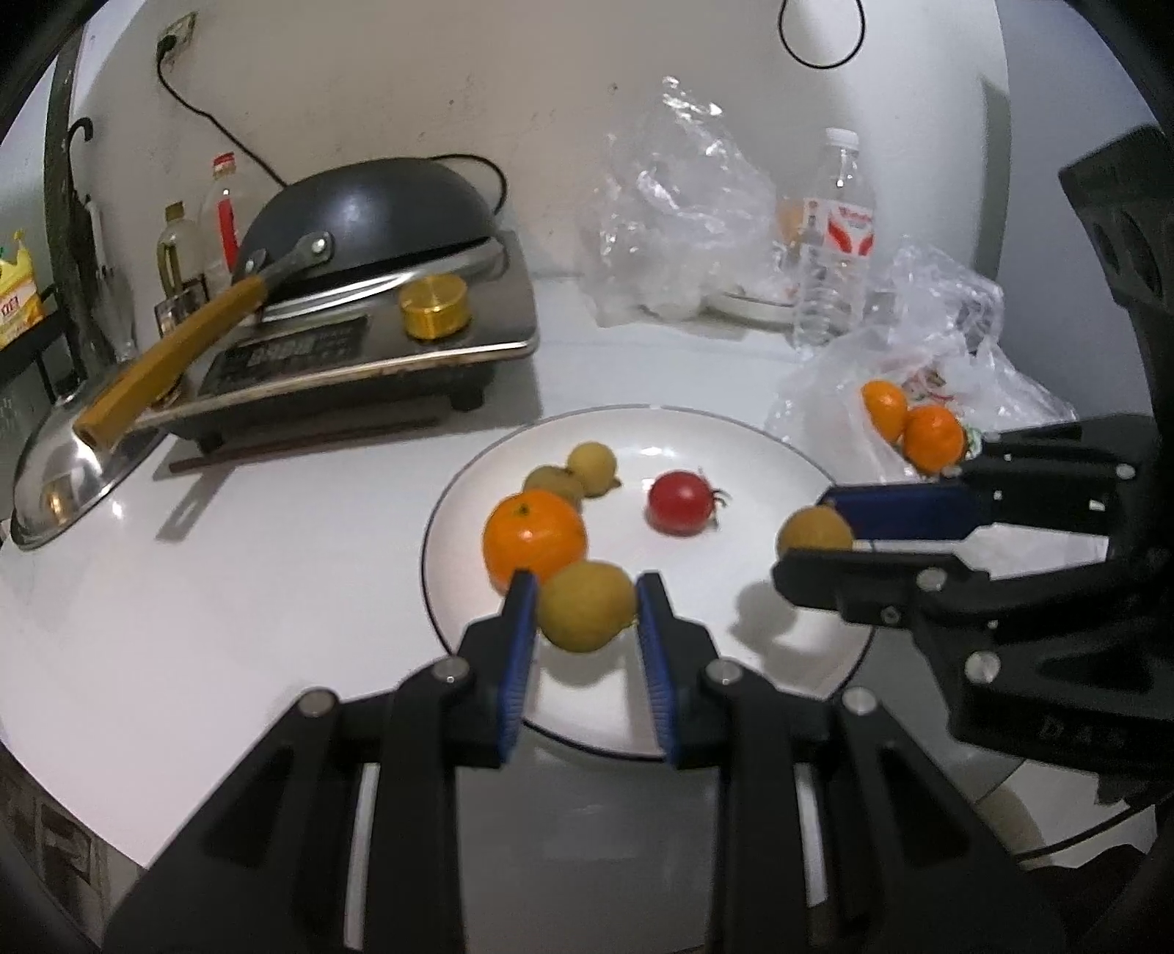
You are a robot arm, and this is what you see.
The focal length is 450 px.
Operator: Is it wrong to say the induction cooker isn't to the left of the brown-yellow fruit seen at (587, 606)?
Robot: yes
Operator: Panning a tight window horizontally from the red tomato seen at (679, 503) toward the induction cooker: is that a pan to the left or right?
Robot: left
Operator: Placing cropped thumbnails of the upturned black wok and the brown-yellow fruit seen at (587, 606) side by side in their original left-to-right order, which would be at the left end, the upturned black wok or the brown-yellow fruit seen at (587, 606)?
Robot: the upturned black wok
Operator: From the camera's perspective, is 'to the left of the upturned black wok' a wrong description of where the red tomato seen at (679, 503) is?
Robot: yes
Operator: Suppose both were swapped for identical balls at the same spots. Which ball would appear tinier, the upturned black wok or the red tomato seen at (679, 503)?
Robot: the upturned black wok
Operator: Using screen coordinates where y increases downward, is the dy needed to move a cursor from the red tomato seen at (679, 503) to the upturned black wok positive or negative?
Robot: negative
